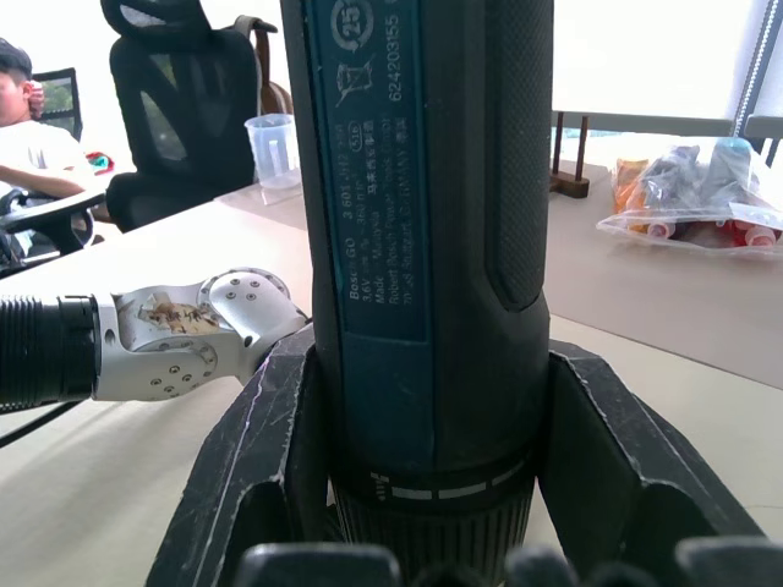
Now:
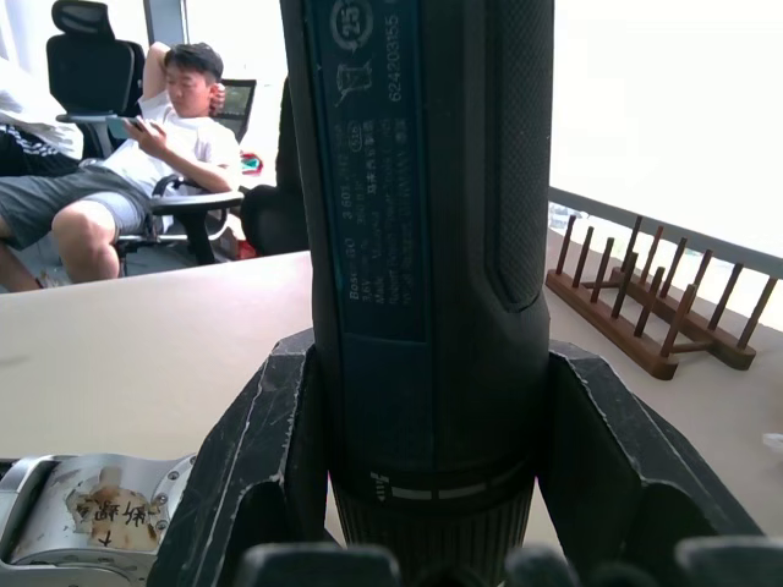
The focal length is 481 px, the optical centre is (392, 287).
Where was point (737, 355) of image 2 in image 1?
[576, 186]
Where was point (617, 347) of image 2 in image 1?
hidden
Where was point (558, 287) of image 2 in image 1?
hidden
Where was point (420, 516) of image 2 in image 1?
on the gripper
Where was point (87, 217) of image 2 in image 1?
out of view
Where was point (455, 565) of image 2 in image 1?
on the gripper
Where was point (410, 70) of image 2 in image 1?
on the gripper
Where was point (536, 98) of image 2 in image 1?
on the gripper
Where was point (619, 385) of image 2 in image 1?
on the gripper
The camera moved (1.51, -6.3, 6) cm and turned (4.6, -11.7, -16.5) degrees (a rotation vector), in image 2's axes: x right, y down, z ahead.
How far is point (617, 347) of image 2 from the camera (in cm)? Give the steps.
In image 1: hidden, so can't triangulate
Depth ≈ 50.4 cm
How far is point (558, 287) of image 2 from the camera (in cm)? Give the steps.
In image 1: hidden, so can't triangulate
Depth ≈ 61.3 cm
